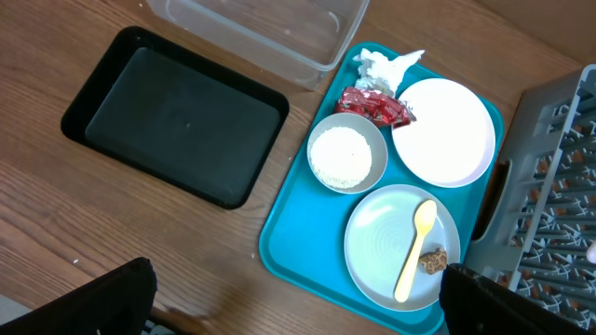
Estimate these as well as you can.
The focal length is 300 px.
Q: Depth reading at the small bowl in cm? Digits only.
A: 46
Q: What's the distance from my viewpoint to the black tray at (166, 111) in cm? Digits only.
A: 46
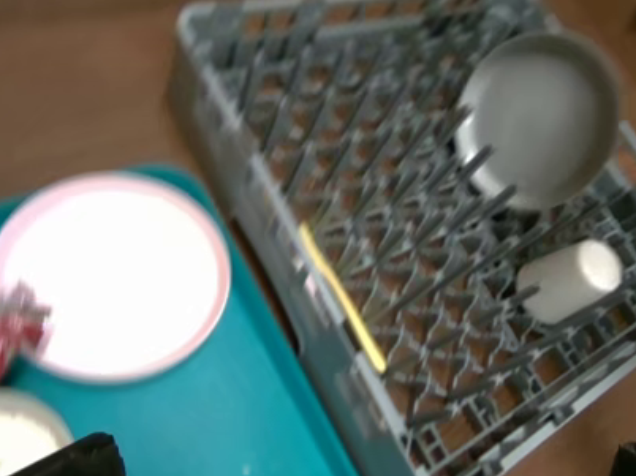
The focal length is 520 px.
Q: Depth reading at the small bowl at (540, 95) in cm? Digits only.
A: 56
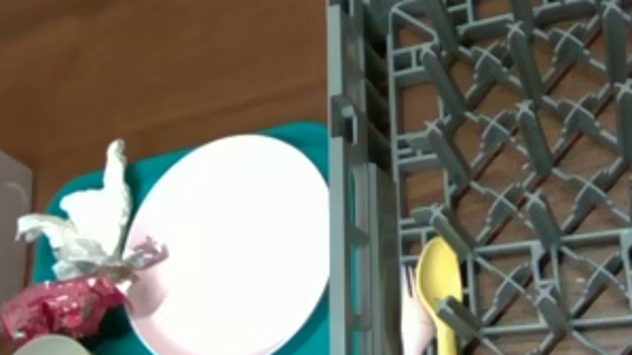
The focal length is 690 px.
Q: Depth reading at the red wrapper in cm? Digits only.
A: 50
